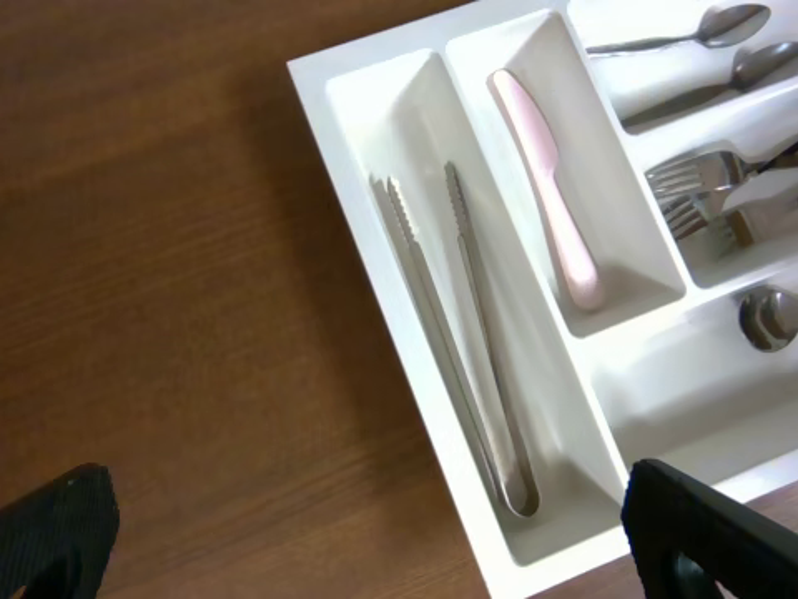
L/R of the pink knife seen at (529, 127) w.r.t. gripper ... right
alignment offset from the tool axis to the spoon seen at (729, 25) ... 25.5 cm to the right / 8.1 cm up
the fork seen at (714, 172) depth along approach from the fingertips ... 29.6 cm
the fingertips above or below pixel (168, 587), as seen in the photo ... above
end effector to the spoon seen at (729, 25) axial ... 36.1 cm
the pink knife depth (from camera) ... 37.2 cm
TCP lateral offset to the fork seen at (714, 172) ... 23.2 cm to the right
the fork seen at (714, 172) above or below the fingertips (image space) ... above
